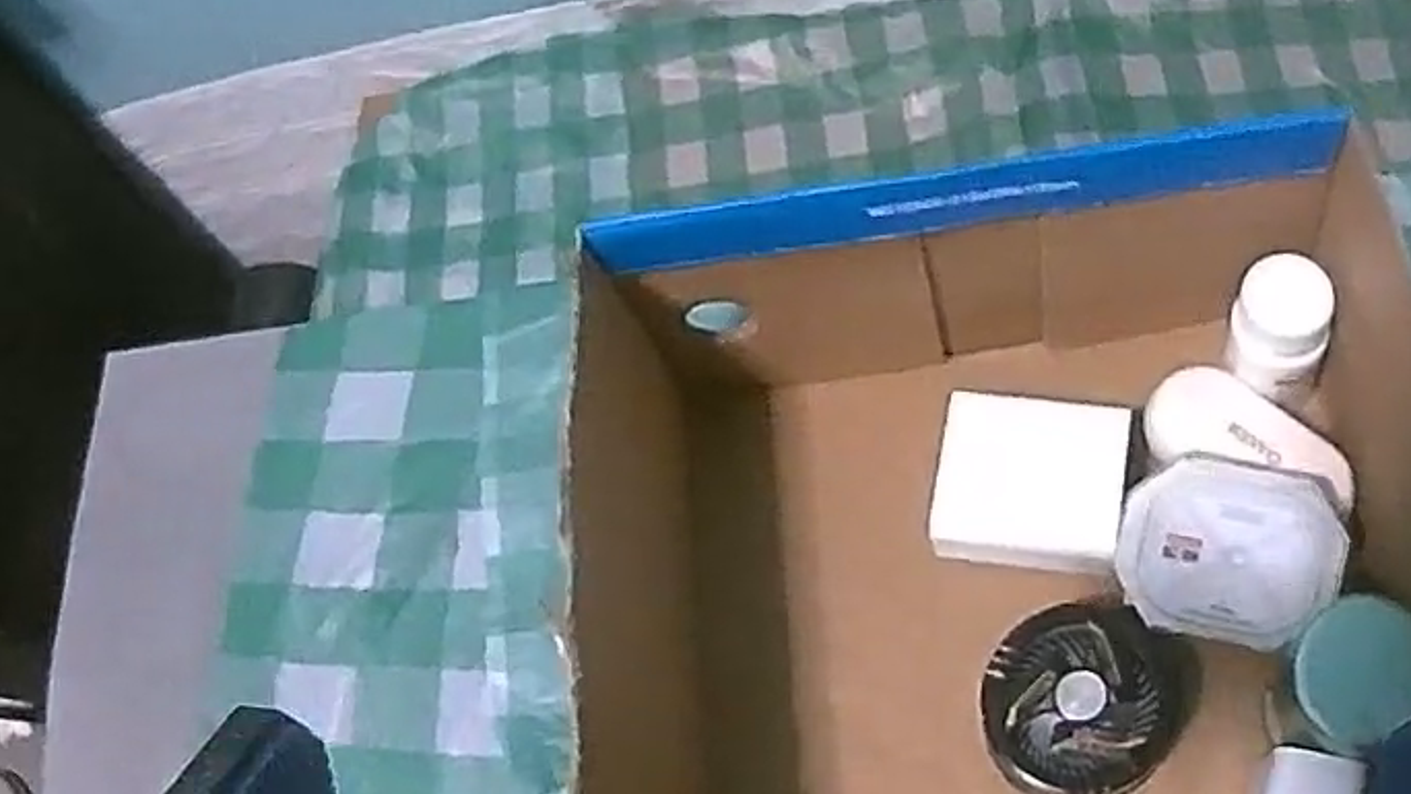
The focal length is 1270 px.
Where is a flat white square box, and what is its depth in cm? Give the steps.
Location: (1032, 481)
Opposite edges: (1019, 567), (1038, 397)
Span in pixels = sqrt((1038 - 1019)**2 + (567 - 397)**2) = 171 px
Physical span ~ 5.3 cm
Distance from the camera = focal length * physical span / span in pixels = 1270 * 5.3 / 171 = 39.4 cm
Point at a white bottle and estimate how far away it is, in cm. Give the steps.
Location: (1280, 312)
Opposite edges: (1258, 391), (1304, 254)
Span in pixels = sqrt((1304 - 1258)**2 + (391 - 254)**2) = 145 px
Physical span ~ 4.4 cm
Distance from the camera = focal length * physical span / span in pixels = 1270 * 4.4 / 145 = 38.5 cm
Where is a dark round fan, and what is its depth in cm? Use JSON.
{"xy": [1077, 704], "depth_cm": 34.5}
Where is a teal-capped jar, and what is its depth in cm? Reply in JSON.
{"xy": [1362, 667], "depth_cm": 30.3}
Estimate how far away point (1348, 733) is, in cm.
29.7
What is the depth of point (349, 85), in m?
0.99
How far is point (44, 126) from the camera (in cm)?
89.8
